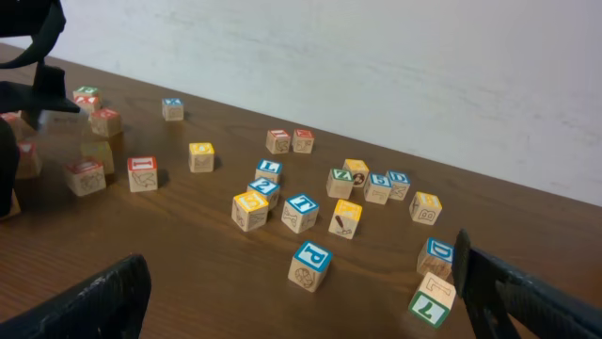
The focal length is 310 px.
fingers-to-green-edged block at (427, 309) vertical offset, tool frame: down by 167 mm
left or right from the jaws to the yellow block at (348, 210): right
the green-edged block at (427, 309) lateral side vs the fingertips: right
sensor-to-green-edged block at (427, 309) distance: 284 mm
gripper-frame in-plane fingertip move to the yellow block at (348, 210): right by 58 mm and down by 124 mm
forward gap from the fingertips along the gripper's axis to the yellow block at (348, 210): 237 mm
